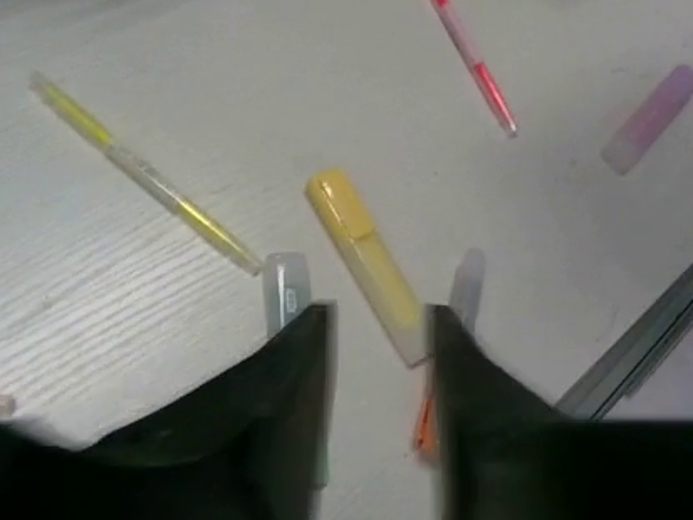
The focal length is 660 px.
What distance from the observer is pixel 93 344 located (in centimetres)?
32.2

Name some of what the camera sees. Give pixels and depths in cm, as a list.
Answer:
- yellow highlighter [364,247]: 36.2 cm

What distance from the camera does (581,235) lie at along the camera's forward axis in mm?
421

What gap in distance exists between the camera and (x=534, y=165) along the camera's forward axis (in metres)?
0.429

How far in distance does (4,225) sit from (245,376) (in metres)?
0.274

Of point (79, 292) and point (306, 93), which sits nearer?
point (79, 292)

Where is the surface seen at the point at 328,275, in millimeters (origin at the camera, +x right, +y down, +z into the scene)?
(-10, 9, 364)

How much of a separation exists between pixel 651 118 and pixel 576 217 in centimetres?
11.0

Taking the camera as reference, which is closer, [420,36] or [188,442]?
[188,442]

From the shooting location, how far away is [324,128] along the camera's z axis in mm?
394

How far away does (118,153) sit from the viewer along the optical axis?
13.79 inches

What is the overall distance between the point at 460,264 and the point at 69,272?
209 millimetres

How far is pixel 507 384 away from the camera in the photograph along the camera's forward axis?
94 millimetres

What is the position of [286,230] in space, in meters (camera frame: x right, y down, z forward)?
(-0.033, -0.016, 0.366)

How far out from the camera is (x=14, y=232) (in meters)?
0.329

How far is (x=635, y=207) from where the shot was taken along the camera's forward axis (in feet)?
1.450

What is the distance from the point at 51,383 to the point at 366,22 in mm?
284

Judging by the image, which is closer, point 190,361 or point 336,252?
point 190,361
